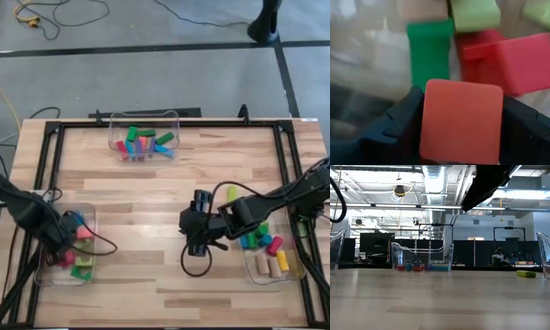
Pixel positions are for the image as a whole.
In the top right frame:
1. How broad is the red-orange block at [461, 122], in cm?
3.0 centimetres, roughly.
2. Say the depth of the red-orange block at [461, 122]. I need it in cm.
The red-orange block at [461, 122] sits about 7.8 centimetres away.
